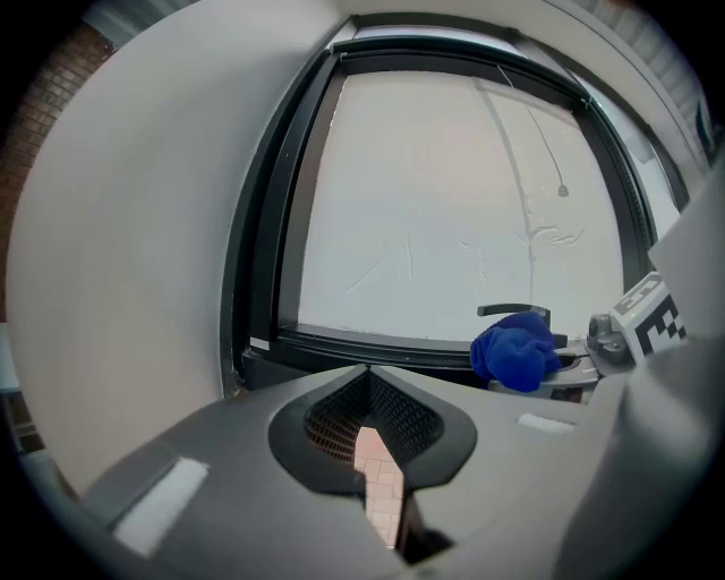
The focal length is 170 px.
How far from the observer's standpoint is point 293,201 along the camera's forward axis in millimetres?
241

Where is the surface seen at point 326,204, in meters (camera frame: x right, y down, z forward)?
(-0.072, -0.153, 0.295)

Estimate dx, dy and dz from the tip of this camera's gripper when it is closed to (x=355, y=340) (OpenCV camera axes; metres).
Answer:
(-0.022, 0.016, 0.105)

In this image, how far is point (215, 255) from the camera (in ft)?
0.671

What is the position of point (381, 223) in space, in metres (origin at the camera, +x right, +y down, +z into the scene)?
(0.026, -0.106, 0.275)

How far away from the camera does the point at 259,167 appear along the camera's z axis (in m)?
0.220

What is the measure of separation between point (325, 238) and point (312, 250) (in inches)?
1.30

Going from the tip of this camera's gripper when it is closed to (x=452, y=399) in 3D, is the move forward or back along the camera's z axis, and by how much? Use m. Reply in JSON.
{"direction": "back", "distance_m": 0.046}

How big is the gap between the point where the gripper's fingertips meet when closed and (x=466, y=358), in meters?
0.132

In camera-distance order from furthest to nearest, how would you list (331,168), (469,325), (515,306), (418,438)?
(331,168) > (469,325) > (515,306) > (418,438)

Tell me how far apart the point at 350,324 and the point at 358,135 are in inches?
15.22

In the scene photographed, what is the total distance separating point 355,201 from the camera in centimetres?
28.6

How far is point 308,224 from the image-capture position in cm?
29.5

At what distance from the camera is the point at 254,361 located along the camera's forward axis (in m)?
0.215

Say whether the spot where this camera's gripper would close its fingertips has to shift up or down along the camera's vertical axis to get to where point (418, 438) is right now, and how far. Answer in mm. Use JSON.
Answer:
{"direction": "down", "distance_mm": 18}

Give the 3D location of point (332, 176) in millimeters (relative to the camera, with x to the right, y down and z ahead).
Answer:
(-65, -217, 298)

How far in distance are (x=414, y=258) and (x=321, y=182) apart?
0.232 meters

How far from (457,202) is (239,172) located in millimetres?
371

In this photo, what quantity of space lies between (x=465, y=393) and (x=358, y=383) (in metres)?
0.059

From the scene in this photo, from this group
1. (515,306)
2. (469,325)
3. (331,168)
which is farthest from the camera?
(331,168)

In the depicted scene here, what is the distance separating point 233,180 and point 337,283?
0.246 meters

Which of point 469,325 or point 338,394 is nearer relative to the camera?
point 338,394

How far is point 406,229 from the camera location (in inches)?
10.54

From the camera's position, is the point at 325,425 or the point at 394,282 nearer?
the point at 325,425

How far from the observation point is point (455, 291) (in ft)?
0.820

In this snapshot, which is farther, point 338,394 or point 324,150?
point 324,150

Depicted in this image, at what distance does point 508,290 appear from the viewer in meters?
0.235
